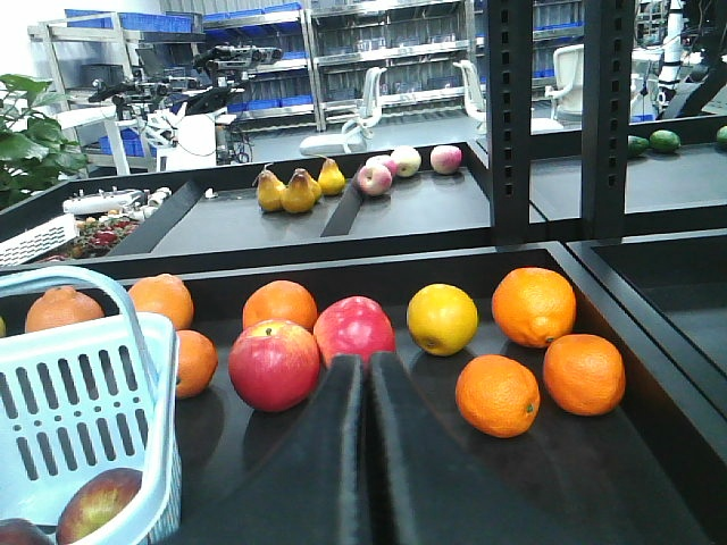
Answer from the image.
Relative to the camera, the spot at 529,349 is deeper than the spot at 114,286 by 0.31m.
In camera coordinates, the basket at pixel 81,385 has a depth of 0.51m.
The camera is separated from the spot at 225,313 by 0.84m.
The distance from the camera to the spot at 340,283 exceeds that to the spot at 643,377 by 0.31m.
